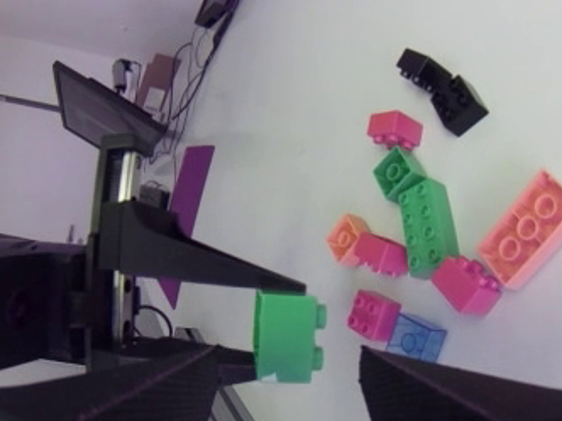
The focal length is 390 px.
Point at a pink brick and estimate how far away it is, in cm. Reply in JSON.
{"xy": [393, 131], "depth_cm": 27.1}
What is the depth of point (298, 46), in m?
0.500
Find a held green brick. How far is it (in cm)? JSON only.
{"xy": [288, 337], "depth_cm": 14.7}
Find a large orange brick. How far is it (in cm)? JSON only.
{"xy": [532, 227], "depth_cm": 18.3}
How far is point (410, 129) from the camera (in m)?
0.278
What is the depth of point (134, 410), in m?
0.066
